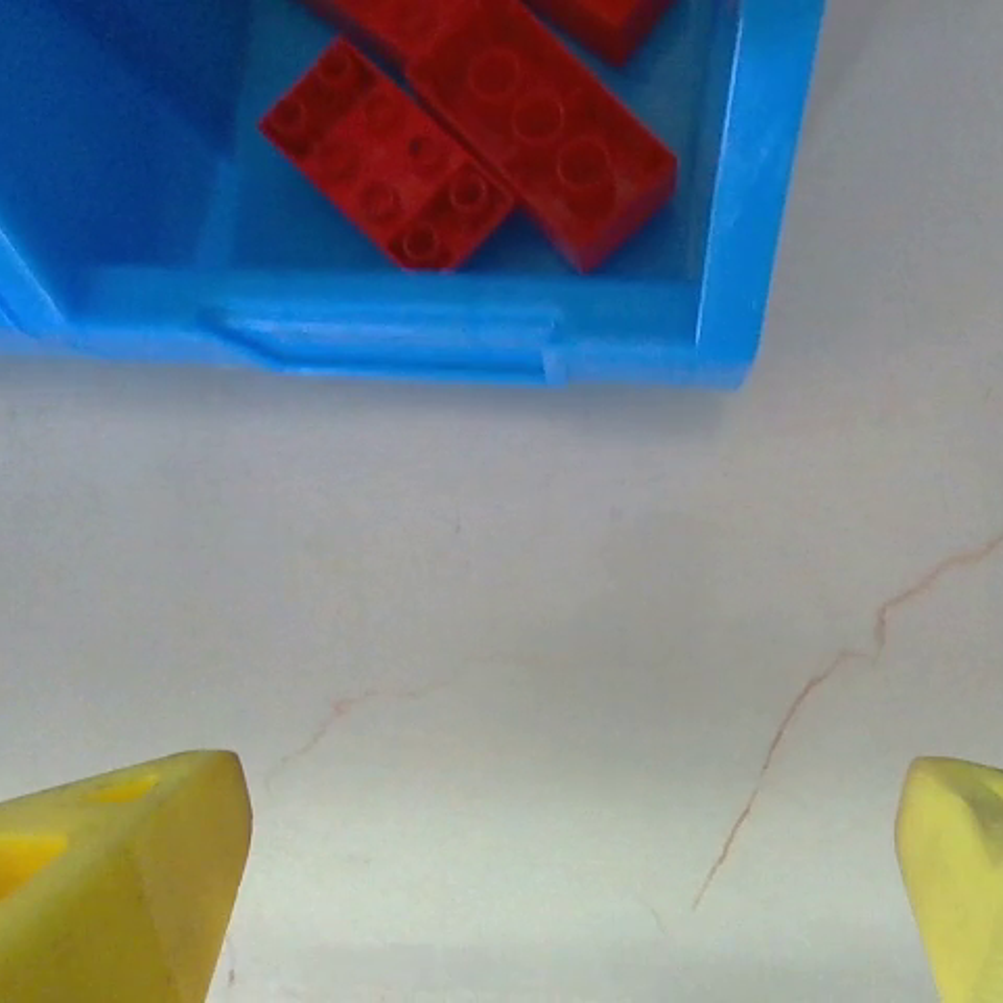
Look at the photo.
Which way along the image's horizontal axis does the blue tray at x=101, y=207 need to go to meet the red lego at x=347, y=126? Reply with left or right.
=> Right.
Does the red lego at x=347, y=126 measure over 0.01 m across?
=> Yes.
